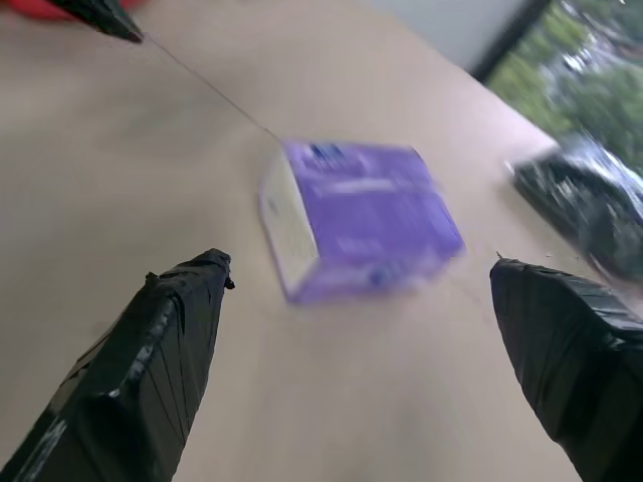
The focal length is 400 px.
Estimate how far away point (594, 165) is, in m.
0.371
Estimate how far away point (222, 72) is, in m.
0.343
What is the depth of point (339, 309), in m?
0.249
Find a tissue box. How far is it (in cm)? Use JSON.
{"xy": [358, 221], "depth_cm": 22.7}
